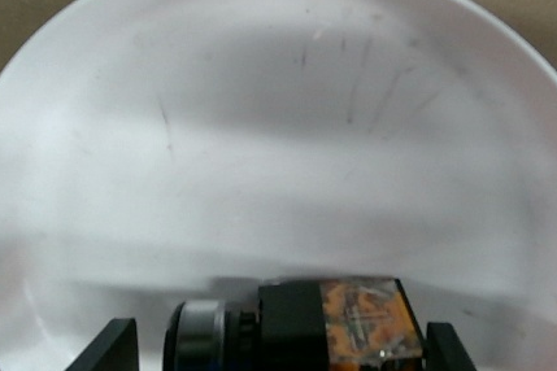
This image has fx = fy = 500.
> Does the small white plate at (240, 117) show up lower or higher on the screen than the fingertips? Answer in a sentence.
The small white plate at (240, 117) is higher in the camera image.
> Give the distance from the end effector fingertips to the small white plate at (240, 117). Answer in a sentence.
The gap is 2.9 inches.
